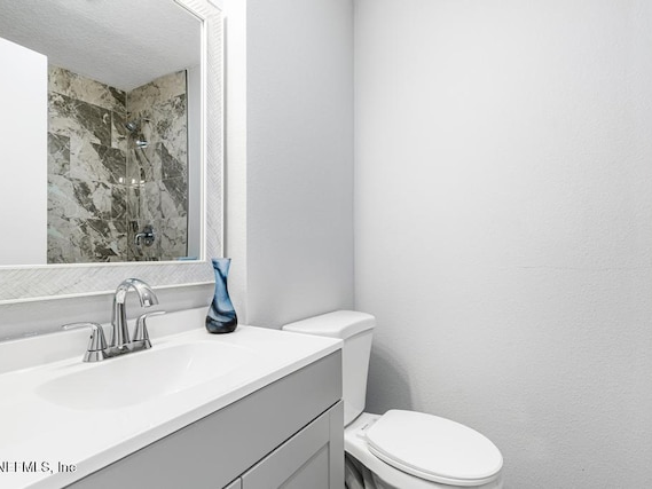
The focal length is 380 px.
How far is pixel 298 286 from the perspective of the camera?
1410 mm

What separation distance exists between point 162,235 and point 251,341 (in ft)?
1.35

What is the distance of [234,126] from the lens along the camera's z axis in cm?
122

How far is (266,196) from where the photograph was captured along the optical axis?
127 cm

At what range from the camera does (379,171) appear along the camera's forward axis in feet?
5.74

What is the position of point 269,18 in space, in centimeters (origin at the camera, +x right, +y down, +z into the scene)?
(-19, -78, 129)

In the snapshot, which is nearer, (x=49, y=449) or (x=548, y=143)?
(x=49, y=449)

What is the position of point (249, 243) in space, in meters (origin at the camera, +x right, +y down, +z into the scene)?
(-0.25, 0.00, 1.20)

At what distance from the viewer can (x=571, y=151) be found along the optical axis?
138 centimetres

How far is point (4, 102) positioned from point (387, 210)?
1359 mm

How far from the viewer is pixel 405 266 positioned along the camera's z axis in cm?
168

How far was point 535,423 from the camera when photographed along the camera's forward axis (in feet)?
4.70

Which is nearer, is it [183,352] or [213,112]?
[183,352]

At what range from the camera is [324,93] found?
5.18ft

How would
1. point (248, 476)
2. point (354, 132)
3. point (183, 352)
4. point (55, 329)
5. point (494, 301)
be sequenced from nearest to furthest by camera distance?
point (248, 476)
point (55, 329)
point (183, 352)
point (494, 301)
point (354, 132)

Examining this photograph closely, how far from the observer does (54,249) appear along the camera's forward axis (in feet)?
2.73

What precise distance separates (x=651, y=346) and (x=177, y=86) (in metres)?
1.73

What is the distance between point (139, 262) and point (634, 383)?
5.30 feet

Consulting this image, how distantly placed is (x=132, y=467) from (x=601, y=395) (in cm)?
150

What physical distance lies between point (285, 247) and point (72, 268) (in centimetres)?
67

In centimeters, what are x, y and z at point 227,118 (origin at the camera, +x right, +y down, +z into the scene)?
(-33, -42, 124)

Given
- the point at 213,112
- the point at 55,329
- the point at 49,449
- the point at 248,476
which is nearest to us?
the point at 49,449
